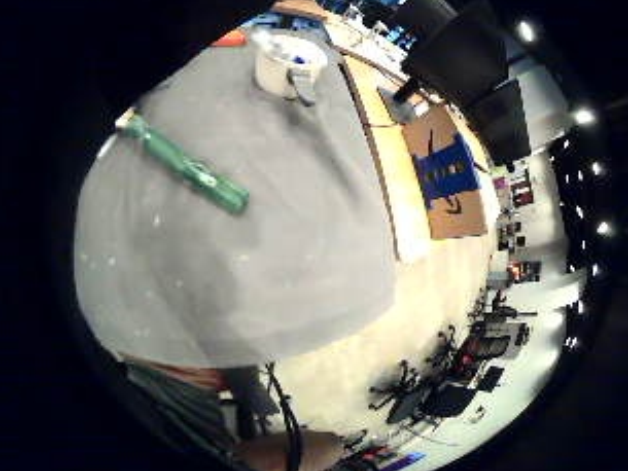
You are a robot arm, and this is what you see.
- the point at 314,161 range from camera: 0.25m
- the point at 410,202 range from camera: 0.39m
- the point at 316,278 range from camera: 0.23m
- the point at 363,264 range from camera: 0.27m
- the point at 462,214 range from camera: 0.31m
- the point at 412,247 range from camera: 0.38m
